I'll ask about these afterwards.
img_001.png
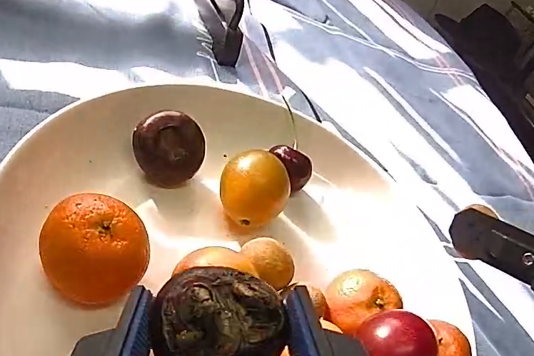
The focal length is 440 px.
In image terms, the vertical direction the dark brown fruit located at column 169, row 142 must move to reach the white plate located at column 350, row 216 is down.
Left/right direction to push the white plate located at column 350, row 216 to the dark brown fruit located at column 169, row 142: left.
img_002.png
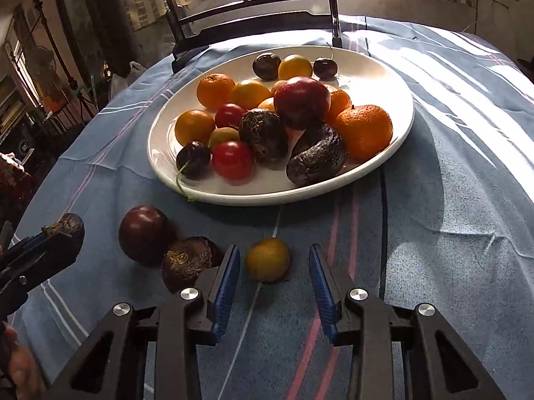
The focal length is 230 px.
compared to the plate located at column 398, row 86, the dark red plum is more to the left in this shot.
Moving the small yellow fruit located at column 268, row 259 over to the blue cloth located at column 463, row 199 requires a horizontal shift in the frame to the right.
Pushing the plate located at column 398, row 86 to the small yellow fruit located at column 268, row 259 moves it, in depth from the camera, closer
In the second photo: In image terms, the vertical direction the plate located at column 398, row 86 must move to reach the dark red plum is down.
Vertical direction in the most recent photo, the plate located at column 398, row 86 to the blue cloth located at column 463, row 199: down.
